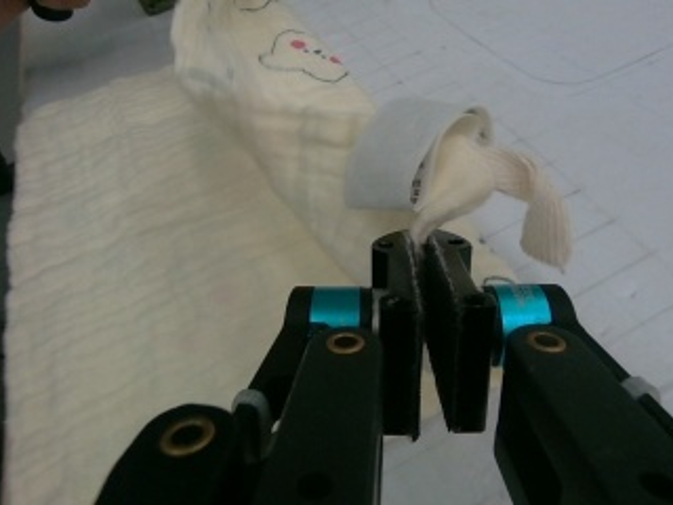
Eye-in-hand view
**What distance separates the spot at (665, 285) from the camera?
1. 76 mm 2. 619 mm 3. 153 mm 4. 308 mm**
3

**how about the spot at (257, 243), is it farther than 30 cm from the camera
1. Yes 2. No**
2

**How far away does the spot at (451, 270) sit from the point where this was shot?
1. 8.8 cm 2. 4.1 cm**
1

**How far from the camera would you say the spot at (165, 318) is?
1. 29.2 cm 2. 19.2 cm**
2

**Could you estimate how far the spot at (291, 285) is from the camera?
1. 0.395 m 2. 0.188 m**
2

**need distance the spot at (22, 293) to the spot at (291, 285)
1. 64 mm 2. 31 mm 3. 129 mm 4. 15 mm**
3

